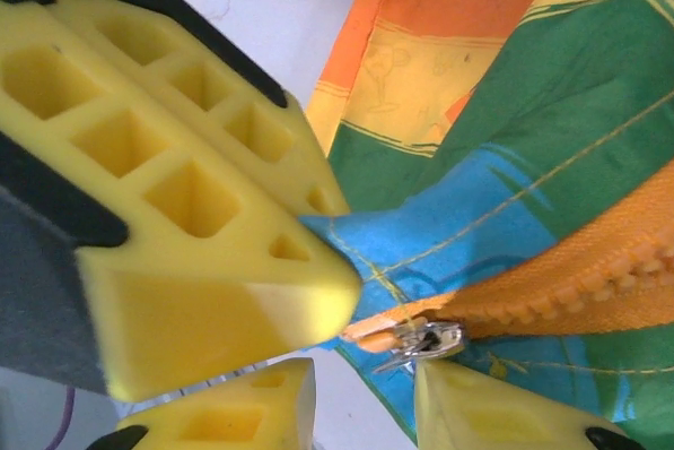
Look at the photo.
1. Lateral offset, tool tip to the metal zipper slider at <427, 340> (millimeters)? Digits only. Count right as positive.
+11
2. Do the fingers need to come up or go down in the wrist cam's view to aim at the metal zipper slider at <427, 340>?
up
